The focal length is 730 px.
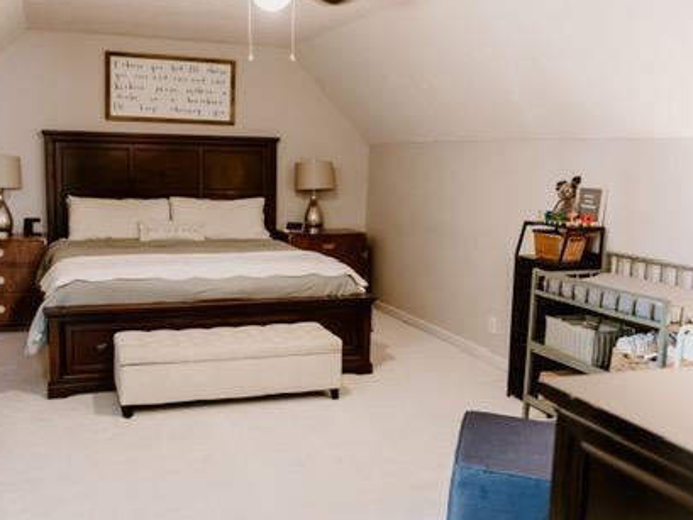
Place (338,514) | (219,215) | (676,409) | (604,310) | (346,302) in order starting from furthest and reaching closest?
(219,215)
(346,302)
(604,310)
(338,514)
(676,409)

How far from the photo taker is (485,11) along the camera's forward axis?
13.1 feet

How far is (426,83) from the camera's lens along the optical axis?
5.11 m

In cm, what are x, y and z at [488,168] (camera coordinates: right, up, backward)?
(97, 63, -509)

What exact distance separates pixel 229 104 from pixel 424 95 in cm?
186

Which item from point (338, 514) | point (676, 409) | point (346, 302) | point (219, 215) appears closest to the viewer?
point (676, 409)

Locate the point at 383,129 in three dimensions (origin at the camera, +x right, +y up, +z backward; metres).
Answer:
(0.32, 1.12, -6.33)

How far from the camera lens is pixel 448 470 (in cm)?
324

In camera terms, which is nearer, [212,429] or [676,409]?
[676,409]

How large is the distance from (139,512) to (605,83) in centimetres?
296

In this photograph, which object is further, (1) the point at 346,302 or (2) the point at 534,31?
(1) the point at 346,302

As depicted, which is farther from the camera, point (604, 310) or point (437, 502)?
point (604, 310)

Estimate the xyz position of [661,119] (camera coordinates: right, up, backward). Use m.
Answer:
(1.53, 0.68, -3.67)

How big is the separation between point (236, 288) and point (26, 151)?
103 inches

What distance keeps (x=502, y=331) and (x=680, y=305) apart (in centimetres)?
180

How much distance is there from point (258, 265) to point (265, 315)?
34cm

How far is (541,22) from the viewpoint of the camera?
374cm

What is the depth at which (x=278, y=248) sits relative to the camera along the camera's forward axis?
538cm

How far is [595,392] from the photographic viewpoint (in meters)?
1.36

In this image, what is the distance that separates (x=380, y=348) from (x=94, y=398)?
2130 millimetres

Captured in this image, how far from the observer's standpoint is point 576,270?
4.03 metres

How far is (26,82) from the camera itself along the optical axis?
5662mm

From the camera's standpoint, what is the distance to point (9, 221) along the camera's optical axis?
5.43m
